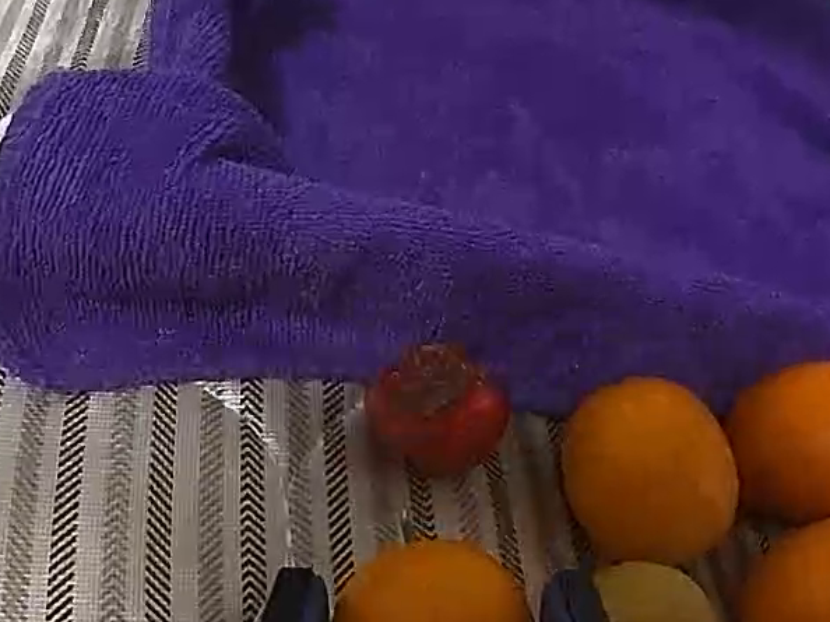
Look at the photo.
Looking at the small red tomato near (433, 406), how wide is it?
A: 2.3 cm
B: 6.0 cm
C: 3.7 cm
A

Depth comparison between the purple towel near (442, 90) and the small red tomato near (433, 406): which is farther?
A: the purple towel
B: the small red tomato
A

